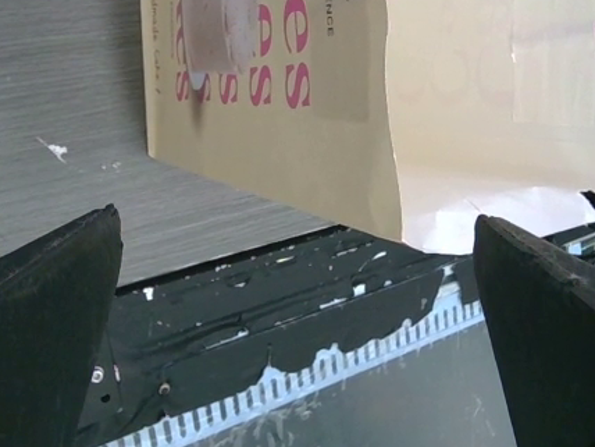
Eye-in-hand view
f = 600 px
[INFO] the cream paper bag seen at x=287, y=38 axial distance ahead of gripper: 10 centimetres
